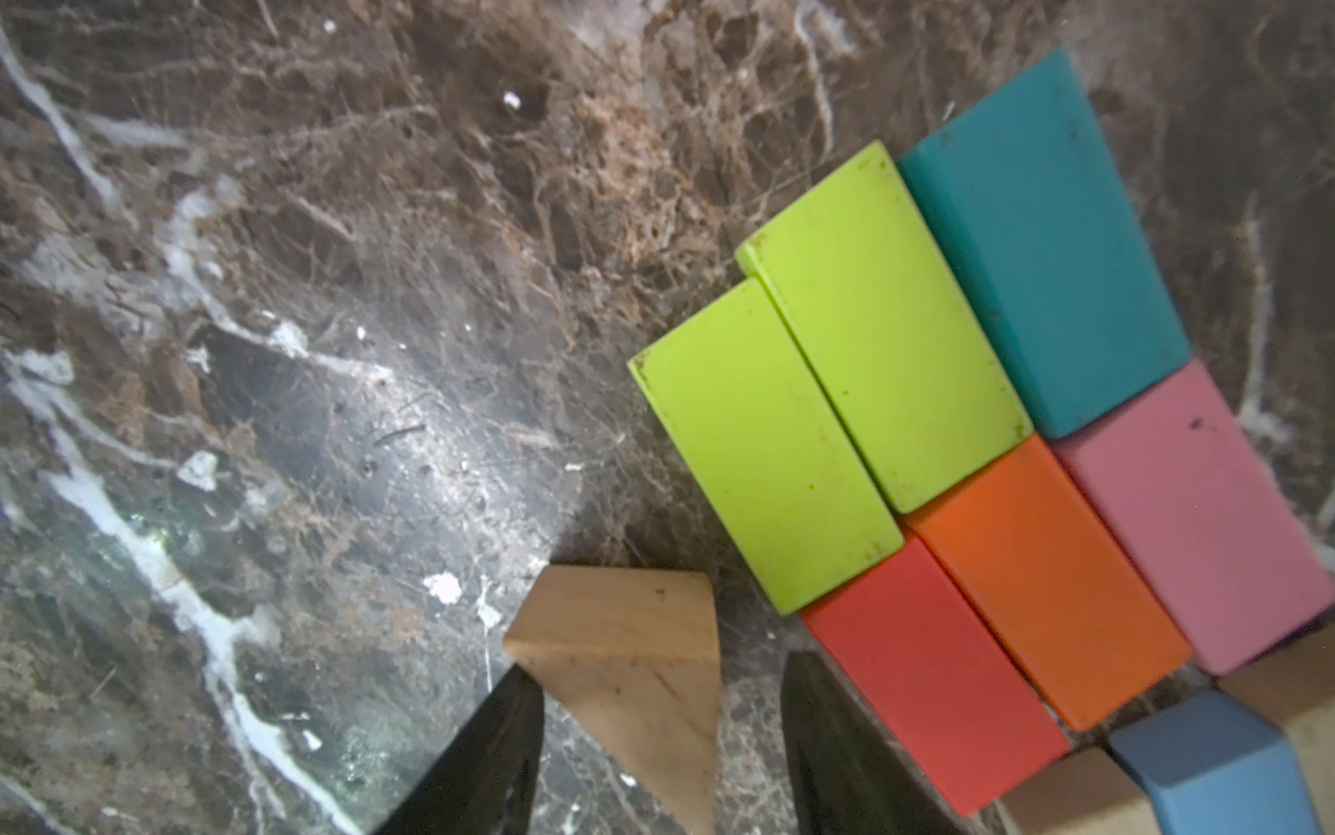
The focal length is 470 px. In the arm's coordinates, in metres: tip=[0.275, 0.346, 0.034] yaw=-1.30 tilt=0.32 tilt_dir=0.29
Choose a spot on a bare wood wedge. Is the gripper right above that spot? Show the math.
Bare wood wedge: pixel (629, 651)
Where the gripper would land: (668, 681)
Offset right in the image ≈ -0.007 m
Offset up in the image ≈ 0.011 m
Image right, in the arm's axes = (cos(yaw), sin(yaw)) = (cos(-1.30), sin(-1.30)) = (0.267, -0.964)
Image up, in the arm's axes = (-sin(yaw), cos(yaw)) = (0.964, 0.267)
Move = offset right × image right + offset up × image up = -0.007 × (0.267, -0.964) + 0.011 × (0.964, 0.267) = (0.009, 0.010) m
Goal = tip + move = (0.275, 0.346) + (0.009, 0.010) = (0.284, 0.356) m
Length of the move = √(0.009² + 0.010²) = 0.013 m
Lined up (within 0.02 m)? 0.013 < 0.02, so yes
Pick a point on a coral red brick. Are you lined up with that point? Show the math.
Coral red brick: pixel (932, 673)
Where the gripper would land: (668, 681)
Offset right in the image ≈ 0.057 m
Offset up in the image ≈ -0.002 m
Image right, in the arm's axes = (cos(yaw), sin(yaw)) = (cos(-1.30), sin(-1.30)) = (0.267, -0.964)
Image up, in the arm's axes = (-sin(yaw), cos(yaw)) = (0.964, 0.267)
Move = offset right × image right + offset up × image up = 0.057 × (0.267, -0.964) + (-0.002) × (0.964, 0.267) = (0.013, -0.055) m
Goal = tip + move = (0.275, 0.346) + (0.013, -0.055) = (0.288, 0.291) m
Length of the move = √(0.013² + (-0.055)²) = 0.057 m
Lined up (within 0.02 m)? 0.057 ≥ 0.02, so no
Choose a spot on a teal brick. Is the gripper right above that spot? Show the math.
Teal brick: pixel (1041, 239)
Where the gripper would land: (668, 681)
Offset right in the image ≈ 0.068 m
Offset up in the image ≈ 0.082 m
Image right, in the arm's axes = (cos(yaw), sin(yaw)) = (cos(-1.30), sin(-1.30)) = (0.267, -0.964)
Image up, in the arm's axes = (-sin(yaw), cos(yaw)) = (0.964, 0.267)
Move = offset right × image right + offset up × image up = 0.068 × (0.267, -0.964) + 0.082 × (0.964, 0.267) = (0.097, -0.044) m
Goal = tip + move = (0.275, 0.346) + (0.097, -0.044) = (0.372, 0.302) m
Length of the move = √(0.097² + (-0.044)²) = 0.107 m
Lined up (within 0.02 m)? 0.107 ≥ 0.02, so no
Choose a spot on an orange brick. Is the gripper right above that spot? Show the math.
Orange brick: pixel (1048, 577)
Where the gripper would land: (668, 681)
Offset right in the image ≈ 0.079 m
Offset up in the image ≈ 0.019 m
Image right, in the arm's axes = (cos(yaw), sin(yaw)) = (cos(-1.30), sin(-1.30)) = (0.267, -0.964)
Image up, in the arm's axes = (-sin(yaw), cos(yaw)) = (0.964, 0.267)
Move = offset right × image right + offset up × image up = 0.079 × (0.267, -0.964) + 0.019 × (0.964, 0.267) = (0.039, -0.071) m
Goal = tip + move = (0.275, 0.346) + (0.039, -0.071) = (0.314, 0.275) m
Length of the move = √(0.039² + (-0.071)²) = 0.081 m
Lined up (within 0.02 m)? 0.081 ≥ 0.02, so no
